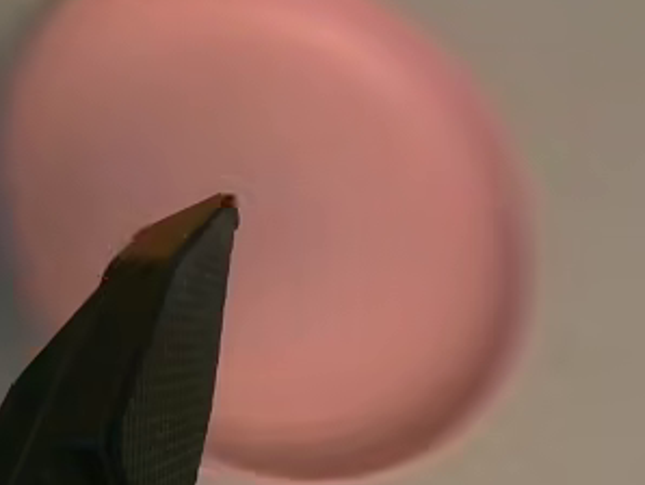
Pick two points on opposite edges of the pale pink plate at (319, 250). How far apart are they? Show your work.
Actual size ≈ 19.5 cm
Endpoints: (41, 28), (494, 391)
Apparent size = √((494 − 41)² + (391 − 28)²) = 580 px
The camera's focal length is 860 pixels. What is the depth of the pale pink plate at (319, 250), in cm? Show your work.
Depth = focal length × actual size ÷ apparent size = 860 × 19.5 ÷ 580 = 28.9 cm
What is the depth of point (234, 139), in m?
0.300
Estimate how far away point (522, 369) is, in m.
0.334
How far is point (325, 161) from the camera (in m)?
0.318
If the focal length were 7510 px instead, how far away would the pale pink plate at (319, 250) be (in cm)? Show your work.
Depth = focal length × actual size ÷ apparent size = 7510 × 19.5 ÷ 580 = 252.5 cm
